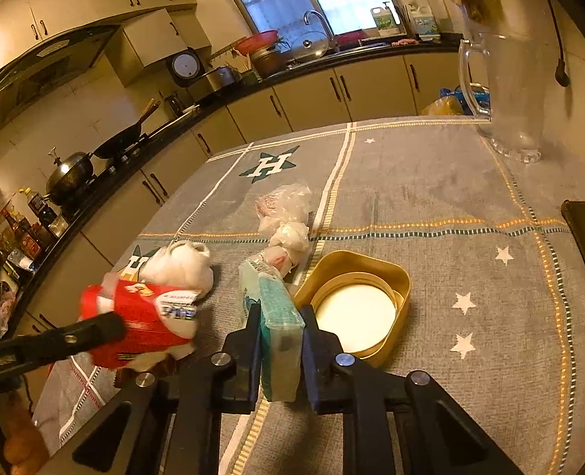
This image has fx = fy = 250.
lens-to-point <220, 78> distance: 129.7 cm.
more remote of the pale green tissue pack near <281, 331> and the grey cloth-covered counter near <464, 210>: The grey cloth-covered counter.
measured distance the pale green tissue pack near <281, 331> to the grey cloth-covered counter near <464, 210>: 18.9 cm.
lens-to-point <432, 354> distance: 11.7 cm.
